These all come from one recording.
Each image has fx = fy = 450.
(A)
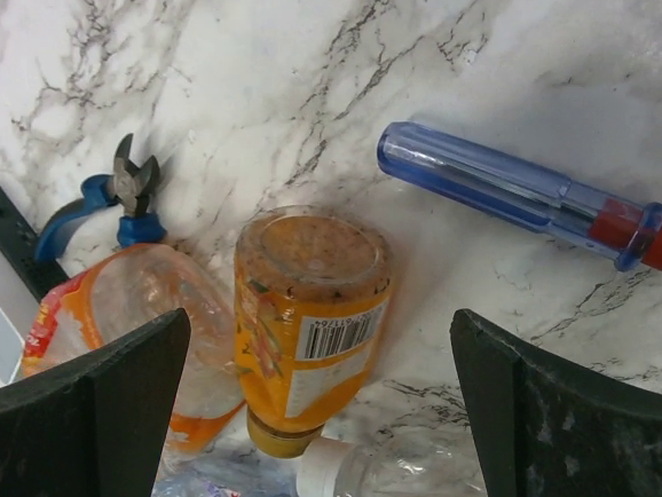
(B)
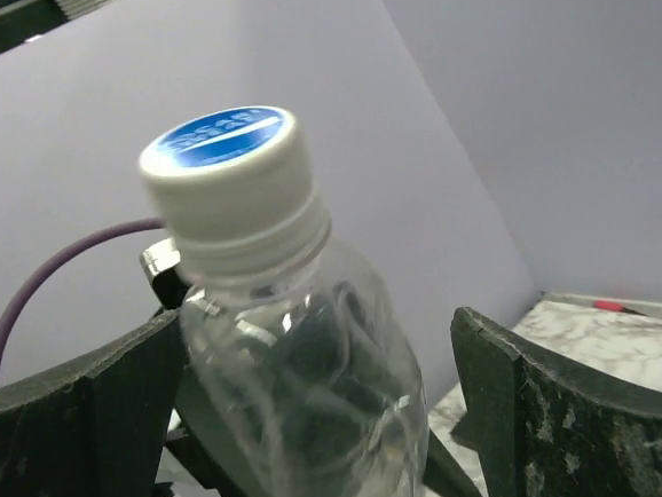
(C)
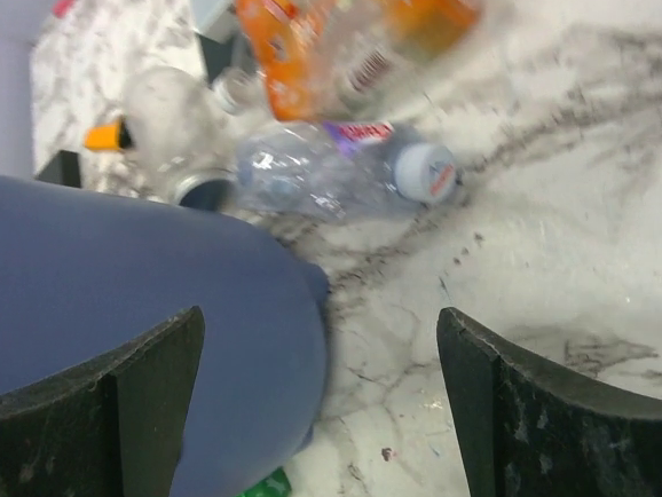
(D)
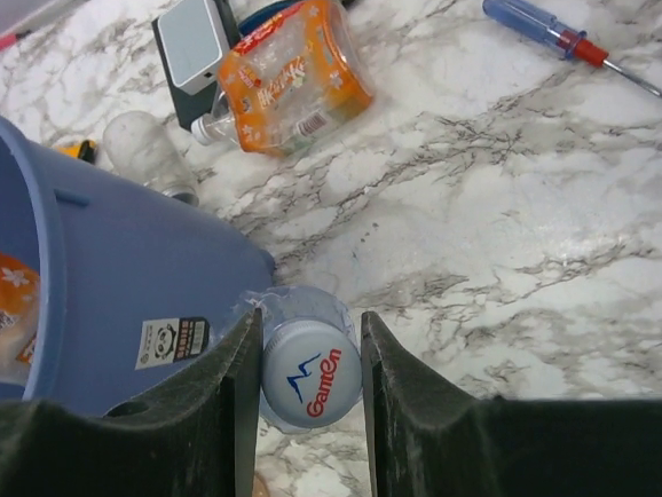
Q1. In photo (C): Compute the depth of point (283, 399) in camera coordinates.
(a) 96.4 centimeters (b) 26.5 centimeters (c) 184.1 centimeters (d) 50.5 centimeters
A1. b

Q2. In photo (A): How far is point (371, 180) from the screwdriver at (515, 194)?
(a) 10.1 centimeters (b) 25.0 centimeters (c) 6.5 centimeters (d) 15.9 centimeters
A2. c

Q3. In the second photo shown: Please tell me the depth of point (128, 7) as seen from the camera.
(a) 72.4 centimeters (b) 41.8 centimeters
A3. a

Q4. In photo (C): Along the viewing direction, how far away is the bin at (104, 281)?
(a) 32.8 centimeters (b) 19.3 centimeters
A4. b

